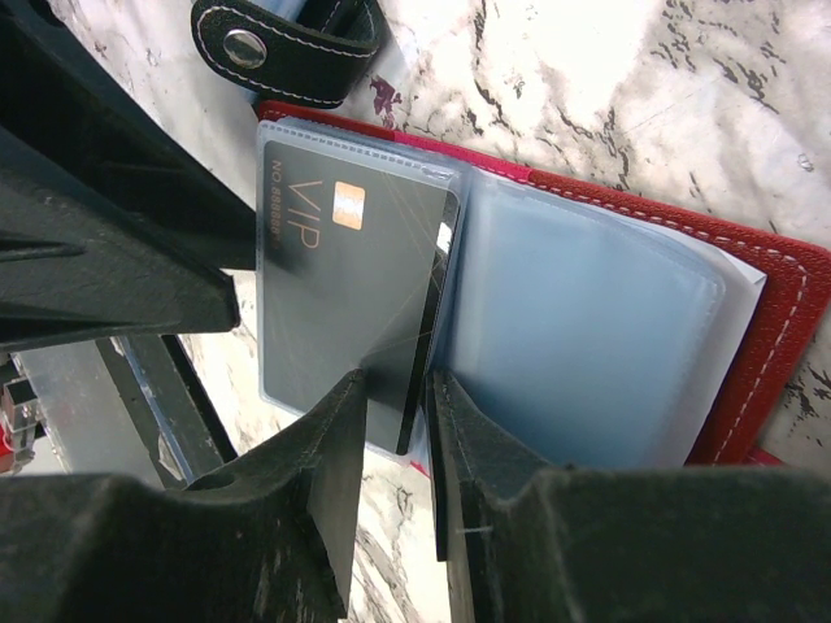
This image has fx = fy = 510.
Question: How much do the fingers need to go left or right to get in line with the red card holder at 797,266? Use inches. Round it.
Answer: Right 3 inches.

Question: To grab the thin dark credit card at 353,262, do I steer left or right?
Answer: Left.

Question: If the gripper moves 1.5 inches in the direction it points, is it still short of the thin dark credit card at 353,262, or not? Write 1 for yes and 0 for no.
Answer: 0

